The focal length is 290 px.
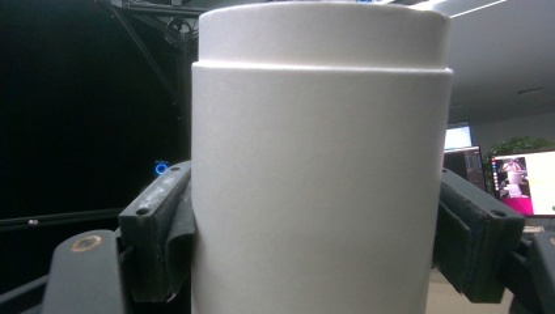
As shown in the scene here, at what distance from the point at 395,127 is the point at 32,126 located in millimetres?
1403

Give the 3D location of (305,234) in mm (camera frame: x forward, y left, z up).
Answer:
(57, -6, -16)

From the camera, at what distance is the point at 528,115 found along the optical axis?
5125mm

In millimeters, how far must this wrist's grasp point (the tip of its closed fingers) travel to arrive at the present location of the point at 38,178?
1353

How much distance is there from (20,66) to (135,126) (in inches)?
18.74

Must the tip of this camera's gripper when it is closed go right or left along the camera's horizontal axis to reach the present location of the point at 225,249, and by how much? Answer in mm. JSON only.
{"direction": "left", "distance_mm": 20}

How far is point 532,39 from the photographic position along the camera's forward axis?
3.225m

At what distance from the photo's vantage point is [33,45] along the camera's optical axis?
42.42 inches

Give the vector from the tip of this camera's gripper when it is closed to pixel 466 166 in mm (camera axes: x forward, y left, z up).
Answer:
(1509, -1078, -49)

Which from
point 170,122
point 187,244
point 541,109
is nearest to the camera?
point 187,244

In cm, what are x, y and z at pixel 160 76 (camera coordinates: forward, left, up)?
(152.6, 62.8, 43.4)

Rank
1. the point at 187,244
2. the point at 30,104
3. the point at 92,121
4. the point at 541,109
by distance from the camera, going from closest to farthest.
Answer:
1. the point at 187,244
2. the point at 30,104
3. the point at 92,121
4. the point at 541,109

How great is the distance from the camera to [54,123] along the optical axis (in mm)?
1131

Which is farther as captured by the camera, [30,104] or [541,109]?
[541,109]

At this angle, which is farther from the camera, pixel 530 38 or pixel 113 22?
pixel 530 38

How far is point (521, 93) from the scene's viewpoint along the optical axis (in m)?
4.368

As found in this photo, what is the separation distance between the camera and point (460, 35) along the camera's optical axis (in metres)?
3.272

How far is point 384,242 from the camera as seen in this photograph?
0.060m

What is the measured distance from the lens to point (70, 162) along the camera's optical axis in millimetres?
1177

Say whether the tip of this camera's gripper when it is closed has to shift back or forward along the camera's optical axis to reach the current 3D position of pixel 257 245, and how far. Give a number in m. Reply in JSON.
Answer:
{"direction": "back", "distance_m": 0.053}

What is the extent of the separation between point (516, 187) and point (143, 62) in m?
2.038

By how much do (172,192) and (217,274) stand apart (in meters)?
0.025

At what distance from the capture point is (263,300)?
0.061 meters

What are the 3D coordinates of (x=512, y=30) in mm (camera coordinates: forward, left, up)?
(3121, -2597, 1396)

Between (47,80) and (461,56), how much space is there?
4.259m

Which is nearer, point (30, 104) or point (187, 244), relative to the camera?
point (187, 244)
